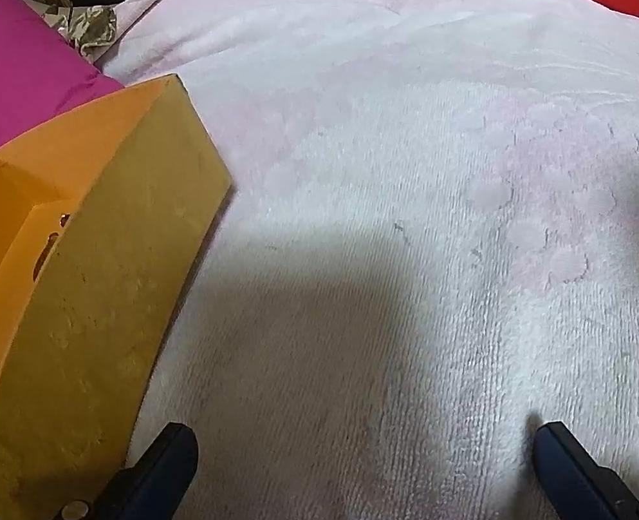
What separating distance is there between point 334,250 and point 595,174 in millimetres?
127

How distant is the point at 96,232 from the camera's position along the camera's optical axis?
10.8 cm

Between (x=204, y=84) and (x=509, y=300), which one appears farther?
(x=204, y=84)

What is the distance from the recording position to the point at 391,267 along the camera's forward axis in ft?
0.472

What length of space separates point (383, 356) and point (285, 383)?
0.033 metres

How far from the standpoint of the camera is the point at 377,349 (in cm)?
12.4

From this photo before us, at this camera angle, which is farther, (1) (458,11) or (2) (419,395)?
(1) (458,11)

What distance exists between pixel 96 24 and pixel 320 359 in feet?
1.754

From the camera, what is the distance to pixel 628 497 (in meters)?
0.054

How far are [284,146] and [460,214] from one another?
10.4 centimetres

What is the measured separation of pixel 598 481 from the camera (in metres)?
0.062

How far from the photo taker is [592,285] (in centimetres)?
11.7

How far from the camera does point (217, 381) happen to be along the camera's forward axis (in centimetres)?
13.0

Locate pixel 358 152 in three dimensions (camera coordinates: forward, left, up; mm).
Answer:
(191, -18, 54)

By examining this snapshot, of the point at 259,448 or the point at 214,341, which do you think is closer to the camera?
the point at 259,448

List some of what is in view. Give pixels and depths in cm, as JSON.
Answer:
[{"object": "orange jewelry box", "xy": [104, 290], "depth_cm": 11.2}]

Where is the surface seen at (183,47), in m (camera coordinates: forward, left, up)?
(0.429, 0.176, 0.272)

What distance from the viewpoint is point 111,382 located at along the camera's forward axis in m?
0.114
